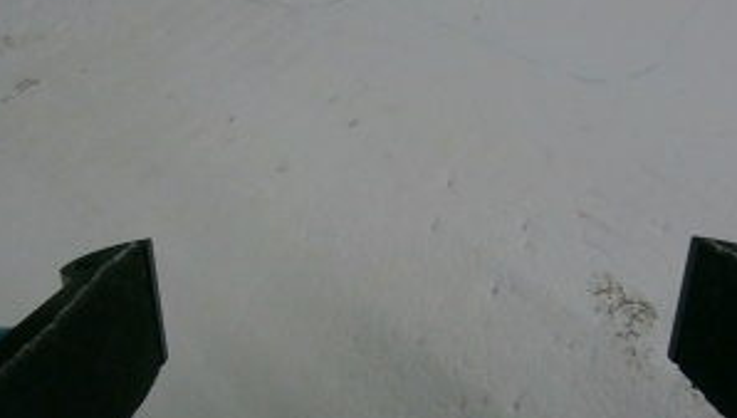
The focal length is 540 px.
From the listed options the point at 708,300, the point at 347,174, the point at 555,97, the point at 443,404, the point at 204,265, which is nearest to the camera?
the point at 708,300

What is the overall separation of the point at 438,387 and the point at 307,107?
0.114m

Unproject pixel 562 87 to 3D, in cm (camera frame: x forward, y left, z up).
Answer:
(21.4, -7.6, 4.7)

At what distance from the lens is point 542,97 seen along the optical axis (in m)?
0.210

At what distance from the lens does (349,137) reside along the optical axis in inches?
7.56

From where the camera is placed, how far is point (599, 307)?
15.1 cm

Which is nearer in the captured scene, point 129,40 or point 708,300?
point 708,300

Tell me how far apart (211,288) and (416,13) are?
158 mm

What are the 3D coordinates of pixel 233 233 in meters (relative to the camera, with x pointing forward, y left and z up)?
(0.163, 0.041, -0.008)

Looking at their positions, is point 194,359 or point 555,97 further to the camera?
point 555,97

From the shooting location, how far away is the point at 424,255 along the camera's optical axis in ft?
0.527

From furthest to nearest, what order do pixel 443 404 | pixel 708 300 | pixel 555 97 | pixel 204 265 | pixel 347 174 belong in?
pixel 555 97
pixel 347 174
pixel 204 265
pixel 443 404
pixel 708 300

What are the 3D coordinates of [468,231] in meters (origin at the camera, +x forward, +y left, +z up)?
(0.167, -0.031, -0.007)

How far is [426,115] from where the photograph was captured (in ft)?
0.659

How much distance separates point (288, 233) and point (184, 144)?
0.180 ft

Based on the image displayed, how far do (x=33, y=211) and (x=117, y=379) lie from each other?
0.116m

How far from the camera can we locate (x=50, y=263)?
0.154 m

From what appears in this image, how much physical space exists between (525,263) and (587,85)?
9.4 centimetres

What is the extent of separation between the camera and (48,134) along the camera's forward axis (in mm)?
188

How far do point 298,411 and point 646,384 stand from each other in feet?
0.293

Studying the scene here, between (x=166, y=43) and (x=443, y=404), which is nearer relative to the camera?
(x=443, y=404)

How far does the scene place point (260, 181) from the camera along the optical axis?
0.177 m

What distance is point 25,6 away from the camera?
23.9cm
